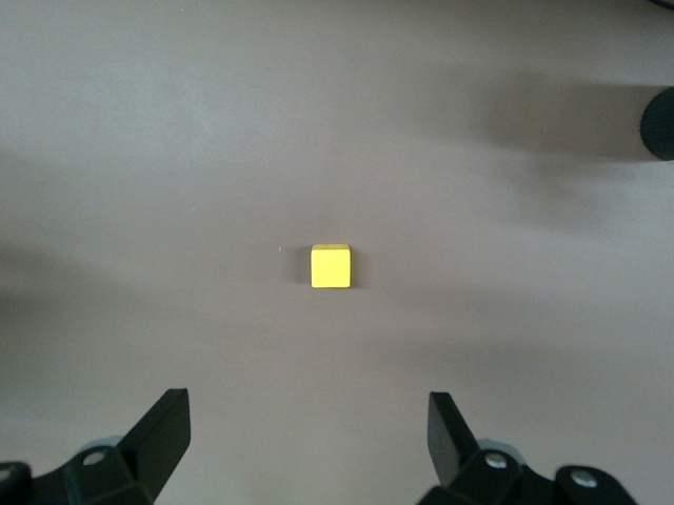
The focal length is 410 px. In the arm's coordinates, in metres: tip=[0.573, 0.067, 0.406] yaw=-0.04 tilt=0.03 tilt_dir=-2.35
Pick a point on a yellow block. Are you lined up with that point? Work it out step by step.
Yellow block: pixel (331, 258)
Going straight down, the gripper lands at: (334, 261)
Error right in the picture ≈ -0.004 m
Error up in the picture ≈ 0.005 m
Picture right, in the arm's axes = (cos(yaw), sin(yaw)) = (cos(-0.04), sin(-0.04)) = (0.999, -0.040)
Picture up, in the arm's axes = (-sin(yaw), cos(yaw)) = (0.040, 0.999)
Move = error right * picture right + error up * picture up = -0.004 * (0.999, -0.040) + 0.005 * (0.040, 0.999) = (-0.004, 0.005) m
Goal = tip + move = (0.573, 0.067) + (-0.004, 0.005) = (0.569, 0.072) m
Distance to move = sqrt((-0.004)^2 + 0.005^2) = 0.006 m
Lined up (within 0.02 m)? 0.006 < 0.02, so yes
